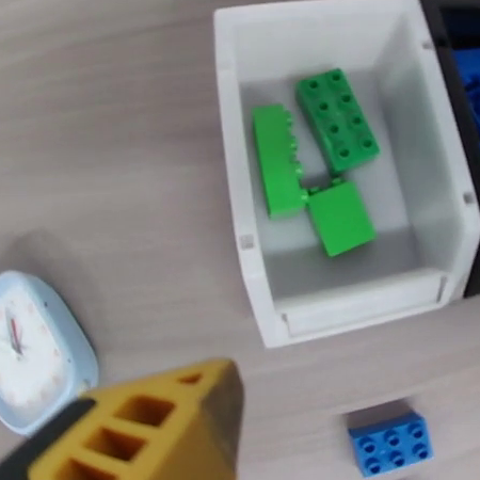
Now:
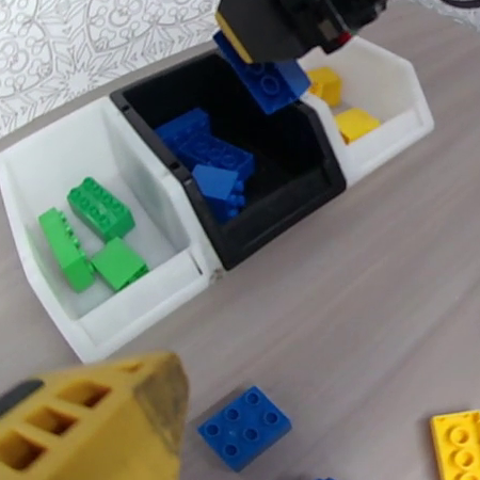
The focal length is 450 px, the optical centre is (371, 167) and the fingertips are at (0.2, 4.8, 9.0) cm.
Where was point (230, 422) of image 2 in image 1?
[388, 445]
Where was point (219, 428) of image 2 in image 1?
[375, 447]
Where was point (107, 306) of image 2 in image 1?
[325, 305]
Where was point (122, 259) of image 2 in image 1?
[348, 220]
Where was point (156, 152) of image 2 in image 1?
[465, 146]
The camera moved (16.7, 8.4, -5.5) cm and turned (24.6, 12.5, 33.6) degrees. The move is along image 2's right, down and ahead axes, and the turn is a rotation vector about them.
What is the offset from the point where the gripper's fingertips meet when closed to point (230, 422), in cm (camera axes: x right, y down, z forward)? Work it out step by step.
Same point in image 1: (388, 445)
Lens distortion: too large to triangulate
Depth by eye ≈ 21.2 cm
Right of the camera ≈ -8.0 cm
Down from the camera ≈ 14.5 cm
Offset = (right, down, depth) − fingertips = (-8.0, 14.5, 21.2) − (0.2, 4.8, 9.0) = (-8.2, 9.7, 12.2) cm
Would closing now pinch that exact spot? no
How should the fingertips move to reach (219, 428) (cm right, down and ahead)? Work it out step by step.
Same point in image 1: (375, 447)
Lens distortion: too large to triangulate
Depth by eye ≈ 20.5 cm
Right of the camera ≈ -8.5 cm
Down from the camera ≈ 14.5 cm
Offset = (right, down, depth) − fingertips = (-8.5, 14.5, 20.5) − (0.2, 4.8, 9.0) = (-8.7, 9.7, 11.5) cm
Would closing now pinch that exact spot? no
